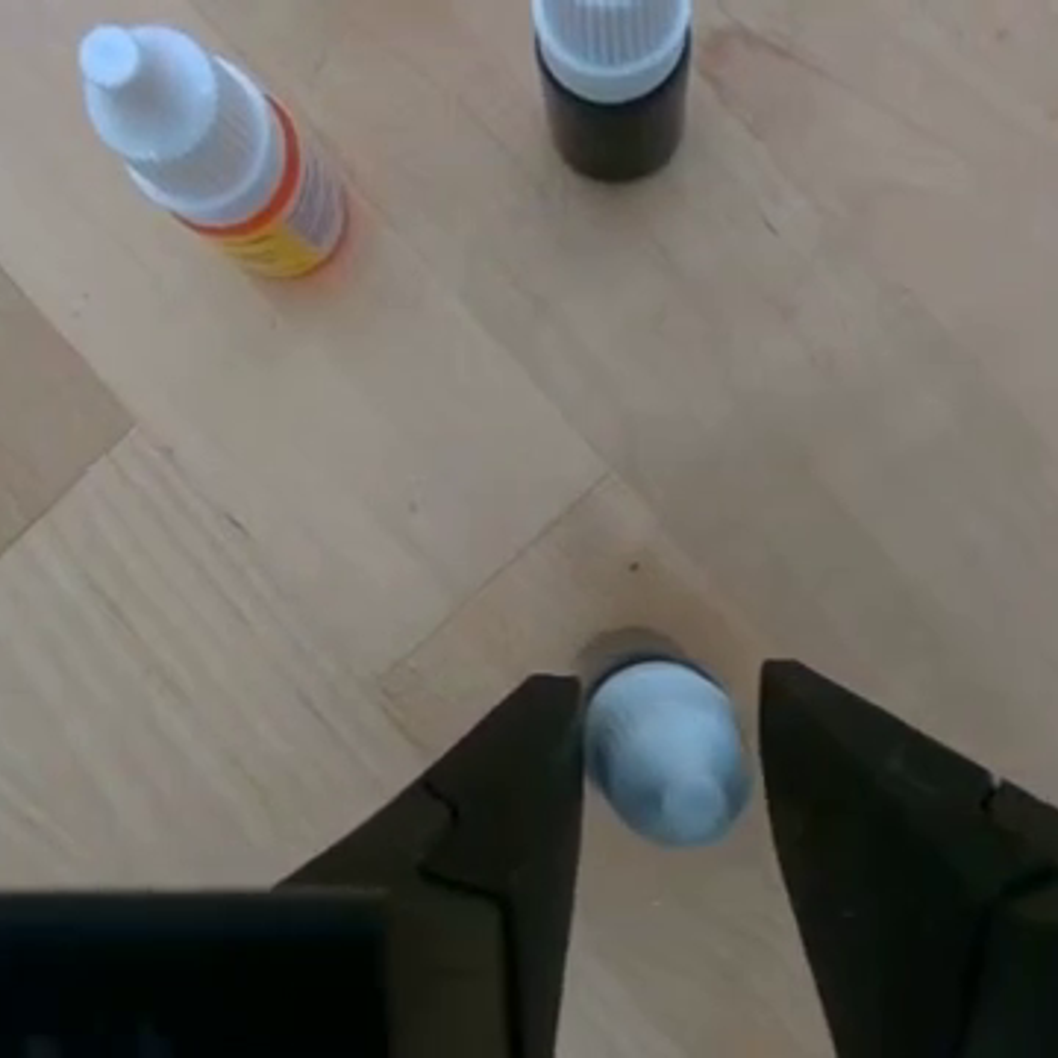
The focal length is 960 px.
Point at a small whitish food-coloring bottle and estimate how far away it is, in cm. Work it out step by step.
Location: (218, 157)
Opposite edges: (158, 201), (259, 90)
Span in the image = sqrt((259 - 158)**2 + (201 - 90)**2) = 150 px
Real span ~ 1.7 cm
Distance = focal length * real span / span in the image = 960 * 1.7 / 150 = 10.9 cm
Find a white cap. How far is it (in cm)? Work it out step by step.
Location: (598, 63)
Opposite edges: (542, 51), (683, 51)
Span in the image = 683 - 542 = 141 px
Real span ~ 1.5 cm
Distance = focal length * real span / span in the image = 960 * 1.5 / 141 = 10.2 cm
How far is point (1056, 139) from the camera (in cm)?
12.7
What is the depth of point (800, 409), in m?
0.13
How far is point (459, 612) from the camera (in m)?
0.13
